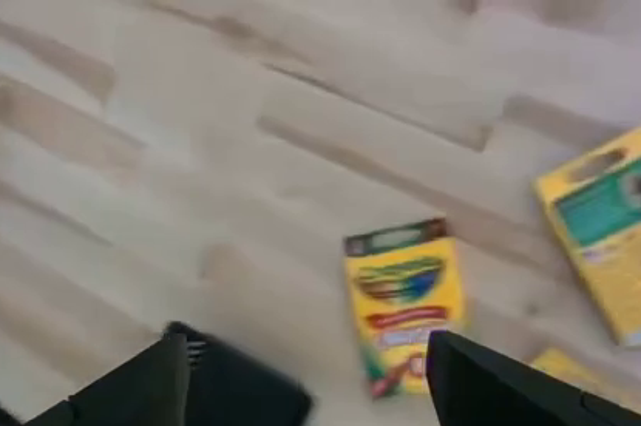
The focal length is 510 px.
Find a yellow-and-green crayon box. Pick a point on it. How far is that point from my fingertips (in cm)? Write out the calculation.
Where the fingertips would meet: pixel (322, 364), depth ≈ 10.9 cm
Yellow-and-green crayon box: pixel (402, 263), depth ≈ 33.7 cm
Ahead = object depth - fingertip depth = 33.7 - 10.9 = 22.8 cm
Right of the fingertips ≈ 7.6 cm
Down from the fingertips ≈ -2.9 cm
Straight-line distance = √(ahead² + right² + down²) = √(22.8² + 7.6² + (-2.9)²) = 24.2 cm
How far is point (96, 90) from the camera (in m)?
0.42
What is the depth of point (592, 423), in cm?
6.8
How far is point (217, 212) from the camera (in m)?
0.39
